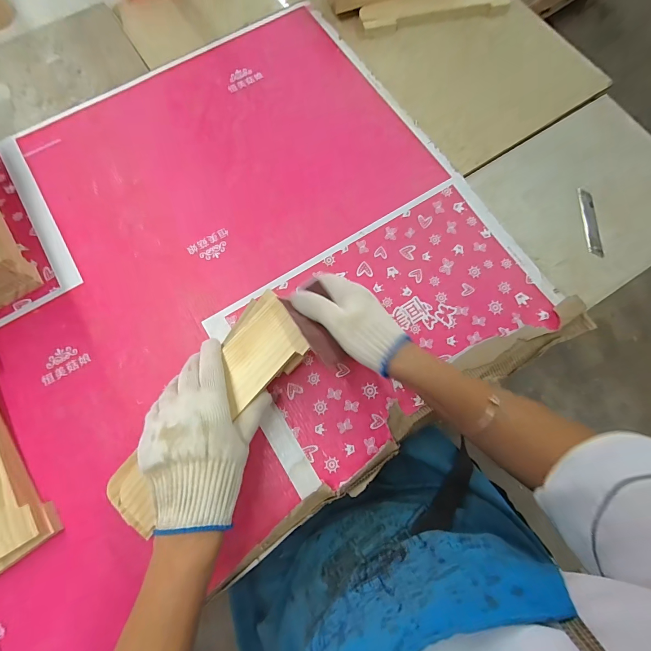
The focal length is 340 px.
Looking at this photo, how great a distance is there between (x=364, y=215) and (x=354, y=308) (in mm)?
185

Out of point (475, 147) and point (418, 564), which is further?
point (475, 147)

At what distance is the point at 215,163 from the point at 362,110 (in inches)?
8.96

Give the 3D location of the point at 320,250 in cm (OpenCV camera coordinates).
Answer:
(-0.6, -10.0, 45.3)

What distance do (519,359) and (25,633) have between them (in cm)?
61.7

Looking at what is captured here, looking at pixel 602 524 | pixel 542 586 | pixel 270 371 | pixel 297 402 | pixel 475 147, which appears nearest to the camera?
pixel 542 586

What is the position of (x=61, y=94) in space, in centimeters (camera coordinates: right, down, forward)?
(-39.4, -34.5, 50.7)

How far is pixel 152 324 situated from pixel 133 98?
35.6 cm

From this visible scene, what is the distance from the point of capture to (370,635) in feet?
0.683

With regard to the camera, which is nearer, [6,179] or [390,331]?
[390,331]

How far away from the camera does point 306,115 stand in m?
0.496

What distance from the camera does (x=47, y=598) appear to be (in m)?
0.352

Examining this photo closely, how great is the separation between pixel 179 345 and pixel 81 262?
176 mm

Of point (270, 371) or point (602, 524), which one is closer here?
point (602, 524)

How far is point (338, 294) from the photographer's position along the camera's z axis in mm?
366

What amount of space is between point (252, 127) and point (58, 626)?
634 millimetres

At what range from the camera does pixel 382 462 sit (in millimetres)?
368

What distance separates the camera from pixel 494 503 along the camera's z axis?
0.404m

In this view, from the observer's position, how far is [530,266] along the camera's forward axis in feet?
1.486

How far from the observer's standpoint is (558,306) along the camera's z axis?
0.426 m

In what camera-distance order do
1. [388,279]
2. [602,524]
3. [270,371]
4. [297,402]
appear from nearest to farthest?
[602,524], [270,371], [297,402], [388,279]

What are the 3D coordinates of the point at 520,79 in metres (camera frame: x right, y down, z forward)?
(0.282, -0.356, 0.493)

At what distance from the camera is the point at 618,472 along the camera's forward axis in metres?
0.269
